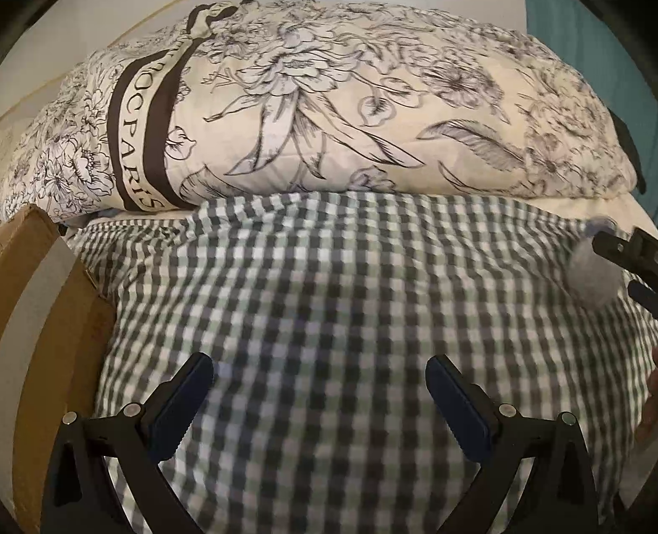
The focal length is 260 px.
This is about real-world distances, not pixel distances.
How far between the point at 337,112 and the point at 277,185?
0.089 meters

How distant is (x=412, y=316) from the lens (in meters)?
0.166

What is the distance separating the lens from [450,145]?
20.5 centimetres

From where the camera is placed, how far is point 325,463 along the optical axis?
0.359 ft

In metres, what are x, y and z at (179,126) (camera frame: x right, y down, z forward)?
(-0.155, -0.152, 0.212)

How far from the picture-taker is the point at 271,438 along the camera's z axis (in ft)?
0.396

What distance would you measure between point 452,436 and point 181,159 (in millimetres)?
322

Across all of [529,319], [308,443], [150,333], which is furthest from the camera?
[150,333]

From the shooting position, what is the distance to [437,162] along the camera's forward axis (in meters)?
0.214

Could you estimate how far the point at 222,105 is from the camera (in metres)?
0.208

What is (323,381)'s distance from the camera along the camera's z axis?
5.67 inches

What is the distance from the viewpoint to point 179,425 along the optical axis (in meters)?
0.065

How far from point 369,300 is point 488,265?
0.106m

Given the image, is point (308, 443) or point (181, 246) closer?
point (308, 443)

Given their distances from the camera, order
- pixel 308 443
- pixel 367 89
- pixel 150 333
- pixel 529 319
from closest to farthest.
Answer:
pixel 308 443
pixel 529 319
pixel 150 333
pixel 367 89

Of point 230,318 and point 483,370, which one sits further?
point 230,318

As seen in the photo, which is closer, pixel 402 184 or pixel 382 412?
pixel 382 412

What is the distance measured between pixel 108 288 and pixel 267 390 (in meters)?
0.218

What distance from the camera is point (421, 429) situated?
117mm

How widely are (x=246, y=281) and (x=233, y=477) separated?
0.142 metres

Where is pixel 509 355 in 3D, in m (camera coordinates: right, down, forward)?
(0.123, 0.057, 0.136)

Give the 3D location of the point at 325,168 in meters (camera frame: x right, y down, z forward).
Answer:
(-0.003, -0.088, 0.220)

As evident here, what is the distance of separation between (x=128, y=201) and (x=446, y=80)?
40.6 cm
